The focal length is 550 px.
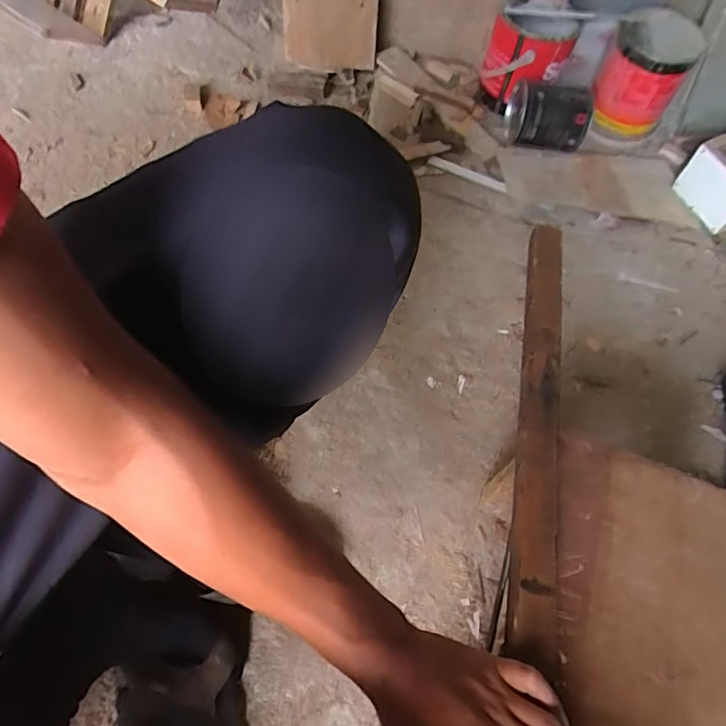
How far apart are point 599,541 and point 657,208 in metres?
0.781

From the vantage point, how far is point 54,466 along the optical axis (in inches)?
9.42

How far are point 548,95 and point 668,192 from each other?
290 millimetres

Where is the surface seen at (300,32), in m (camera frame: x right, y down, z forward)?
(-0.125, -0.662, 1.096)

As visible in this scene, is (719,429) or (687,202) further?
(687,202)

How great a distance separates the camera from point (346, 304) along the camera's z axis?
0.324m

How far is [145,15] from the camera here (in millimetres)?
1142

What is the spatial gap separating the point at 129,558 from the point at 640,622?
0.466 meters

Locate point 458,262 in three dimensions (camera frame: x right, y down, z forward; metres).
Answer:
(0.153, -0.162, 0.879)

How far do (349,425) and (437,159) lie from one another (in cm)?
52.2

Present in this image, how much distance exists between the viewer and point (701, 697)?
1.322 ft

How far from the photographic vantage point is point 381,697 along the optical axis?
359 mm

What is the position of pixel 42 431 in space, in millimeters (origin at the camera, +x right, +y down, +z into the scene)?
(-129, 27, 221)

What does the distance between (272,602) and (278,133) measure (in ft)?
0.867

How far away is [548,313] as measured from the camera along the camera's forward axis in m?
0.543

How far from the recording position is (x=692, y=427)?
760 millimetres

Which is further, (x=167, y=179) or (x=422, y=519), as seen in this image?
(x=422, y=519)

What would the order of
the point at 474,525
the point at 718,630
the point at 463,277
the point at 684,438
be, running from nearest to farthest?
the point at 718,630 → the point at 474,525 → the point at 684,438 → the point at 463,277

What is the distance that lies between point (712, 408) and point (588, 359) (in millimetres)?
183

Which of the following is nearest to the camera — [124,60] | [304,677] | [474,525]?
[304,677]

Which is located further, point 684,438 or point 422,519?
point 684,438

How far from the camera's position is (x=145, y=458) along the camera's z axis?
254mm

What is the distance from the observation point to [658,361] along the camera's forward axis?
0.813 metres
